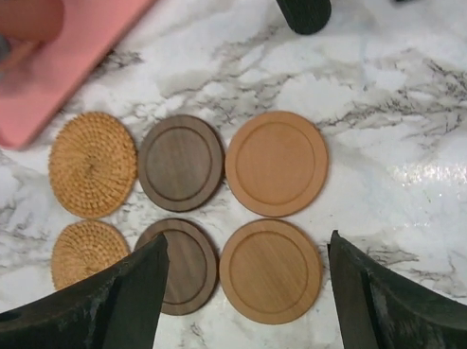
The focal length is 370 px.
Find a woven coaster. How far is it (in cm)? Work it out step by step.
Position in the image: (93, 157)
Endpoints: (92, 113), (92, 218)
Span in the image = 218 − 113 = 105 px
Actual span ≈ 10.6 cm
Distance = focal length × actual span / span in the image = 370 × 10.6 / 105 = 37.4 cm
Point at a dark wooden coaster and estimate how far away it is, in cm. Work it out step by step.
Position in the image: (181, 157)
Endpoints: (180, 115), (180, 211)
Span in the image = 211 − 115 = 96 px
Actual span ≈ 8.8 cm
Distance = focal length × actual span / span in the image = 370 × 8.8 / 96 = 33.9 cm
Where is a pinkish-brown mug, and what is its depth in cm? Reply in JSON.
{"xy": [8, 2], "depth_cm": 32.7}
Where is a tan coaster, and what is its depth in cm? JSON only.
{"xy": [88, 247], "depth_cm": 37.1}
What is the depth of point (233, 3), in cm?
33.5
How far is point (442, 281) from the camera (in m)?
0.28
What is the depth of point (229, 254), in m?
0.33
